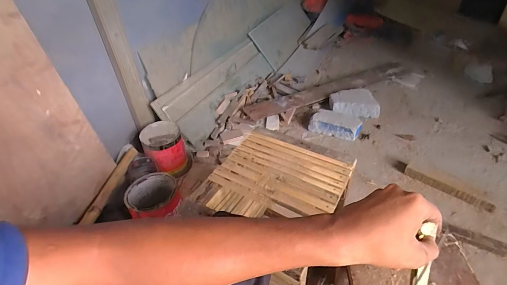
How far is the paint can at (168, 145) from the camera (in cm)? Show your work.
Endpoints: (156, 121), (176, 177)
True span ≈ 23.1 cm
Apparent span = √((176 − 156)² + (177 − 121)²) = 59 px
Focal length ≈ 280 px
Distance from the camera = focal length × true span / apparent span = 280 × 23.1 / 59 = 109.6 cm
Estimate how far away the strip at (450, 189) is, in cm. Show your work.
Endpoints: (405, 166), (496, 206)
True span ≈ 33.2 cm
Apparent span = √((496 − 405)² + (206 − 166)²) = 99 px
Distance from the camera = focal length × true span / apparent span = 280 × 33.2 / 99 = 93.9 cm
